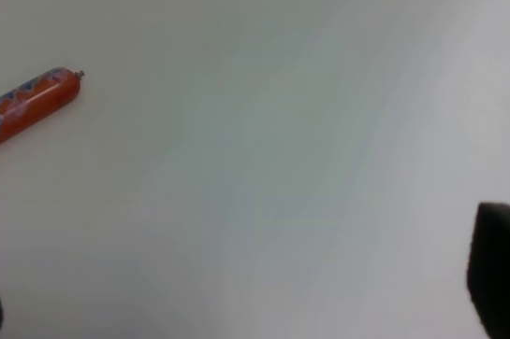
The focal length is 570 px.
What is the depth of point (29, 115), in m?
0.435
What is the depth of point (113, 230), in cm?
40.2
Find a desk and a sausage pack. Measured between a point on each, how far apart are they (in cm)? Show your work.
Desk: at (318, 128), depth ~ 45.0 cm
Sausage pack: at (18, 113), depth ~ 43.1 cm
Offset in the image plane ~ 22.6 cm
Depth offset = 45.0 - 43.1 = 1.9 cm
Distance = sqrt(offset in the image plane**2 + depth offset**2) = sqrt(22.6**2 + 1.9**2) = 22.7 cm
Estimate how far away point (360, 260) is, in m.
0.391
